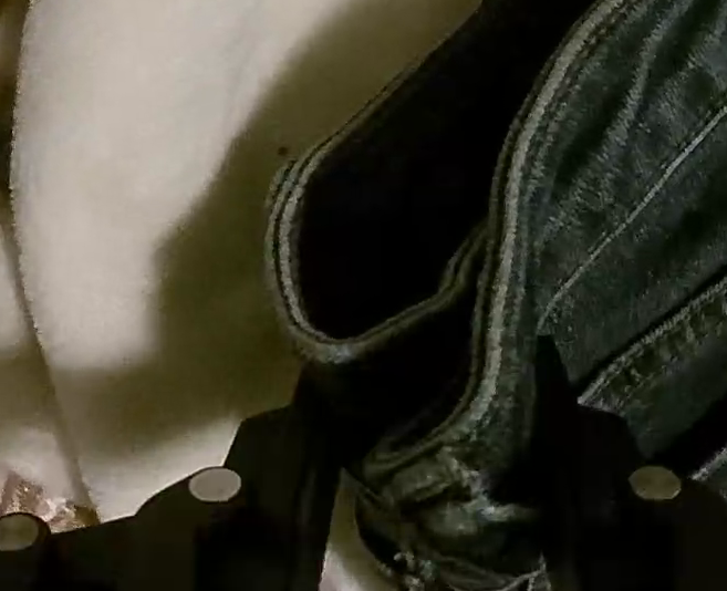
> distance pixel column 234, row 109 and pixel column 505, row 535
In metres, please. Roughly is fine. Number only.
0.09
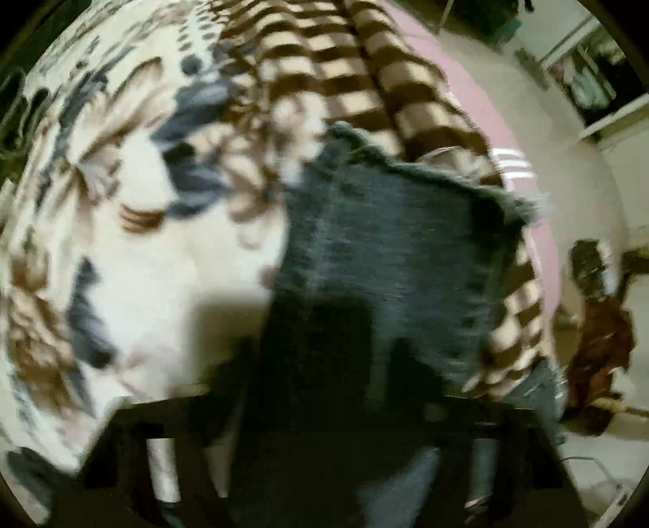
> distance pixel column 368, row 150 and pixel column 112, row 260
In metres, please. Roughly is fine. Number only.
0.15
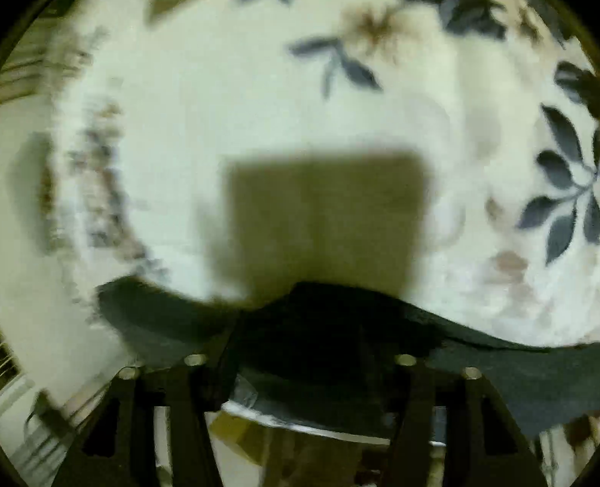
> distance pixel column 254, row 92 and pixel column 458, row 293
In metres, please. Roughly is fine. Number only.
0.14
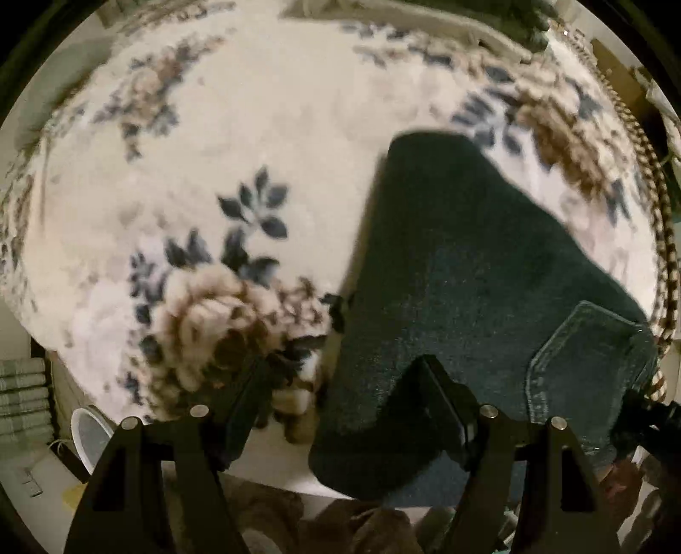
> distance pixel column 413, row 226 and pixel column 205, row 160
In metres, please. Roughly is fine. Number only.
0.15
